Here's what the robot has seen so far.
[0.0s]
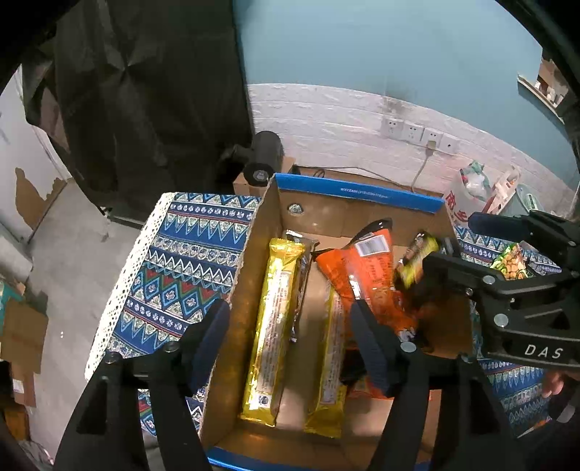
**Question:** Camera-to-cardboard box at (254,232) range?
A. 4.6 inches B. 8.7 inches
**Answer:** B

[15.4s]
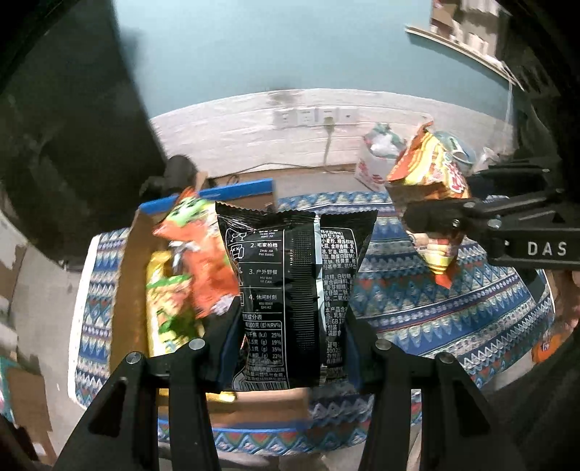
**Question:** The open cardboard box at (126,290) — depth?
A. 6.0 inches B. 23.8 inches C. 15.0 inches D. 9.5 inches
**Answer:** D

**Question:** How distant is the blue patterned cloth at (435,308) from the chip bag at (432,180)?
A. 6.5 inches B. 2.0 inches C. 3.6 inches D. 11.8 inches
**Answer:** D

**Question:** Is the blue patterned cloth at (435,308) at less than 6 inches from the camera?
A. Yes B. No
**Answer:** B

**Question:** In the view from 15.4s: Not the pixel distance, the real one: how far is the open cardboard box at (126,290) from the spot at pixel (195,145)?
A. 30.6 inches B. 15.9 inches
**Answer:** A

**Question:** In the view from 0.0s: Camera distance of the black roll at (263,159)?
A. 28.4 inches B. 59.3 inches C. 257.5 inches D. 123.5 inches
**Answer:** A

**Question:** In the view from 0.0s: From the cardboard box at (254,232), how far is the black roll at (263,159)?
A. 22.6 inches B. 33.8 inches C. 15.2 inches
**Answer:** A

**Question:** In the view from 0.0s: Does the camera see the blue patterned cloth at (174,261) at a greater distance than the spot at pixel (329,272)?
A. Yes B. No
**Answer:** A

